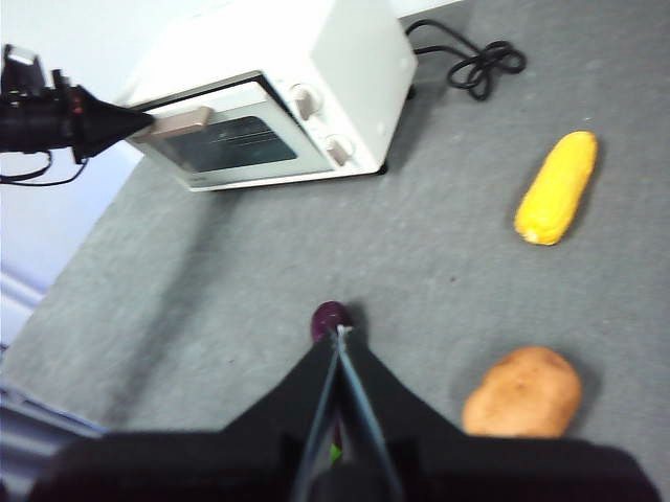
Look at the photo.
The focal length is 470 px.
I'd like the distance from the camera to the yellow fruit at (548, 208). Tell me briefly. 422 mm, roughly.
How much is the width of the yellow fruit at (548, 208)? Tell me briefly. Close to 41 mm.
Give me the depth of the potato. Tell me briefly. Depth: 332 mm.
